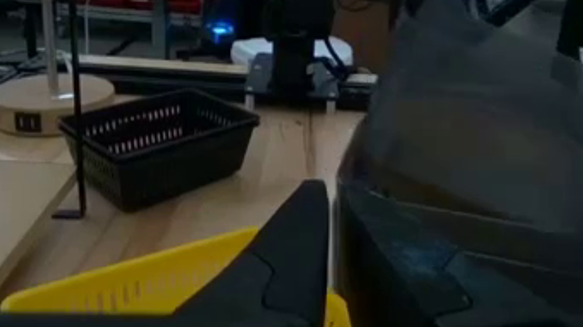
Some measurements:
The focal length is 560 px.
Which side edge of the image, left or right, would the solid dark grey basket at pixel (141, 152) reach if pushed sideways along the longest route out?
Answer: Right
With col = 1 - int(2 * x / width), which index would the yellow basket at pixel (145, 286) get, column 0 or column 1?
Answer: Column 1
